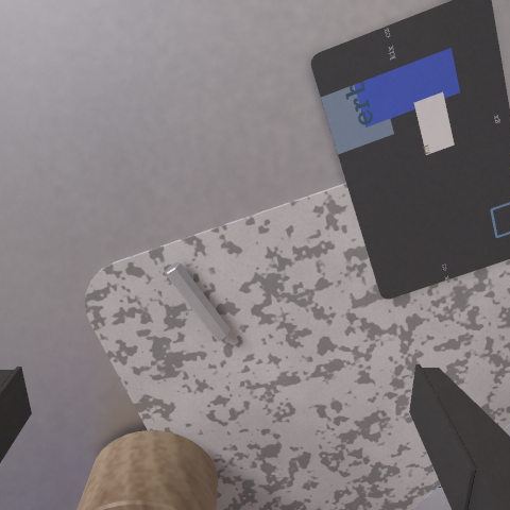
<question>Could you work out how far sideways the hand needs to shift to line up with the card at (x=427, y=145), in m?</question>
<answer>0.064 m right</answer>
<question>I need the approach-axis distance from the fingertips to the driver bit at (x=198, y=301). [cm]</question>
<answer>approximately 4.4 cm</answer>
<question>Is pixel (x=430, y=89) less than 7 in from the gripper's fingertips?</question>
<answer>yes</answer>
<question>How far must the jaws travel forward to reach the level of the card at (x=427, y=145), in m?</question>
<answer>approximately 0.052 m</answer>
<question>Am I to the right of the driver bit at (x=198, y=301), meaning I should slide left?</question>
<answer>yes</answer>
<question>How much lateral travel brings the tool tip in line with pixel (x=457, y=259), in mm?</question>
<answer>79 mm right</answer>
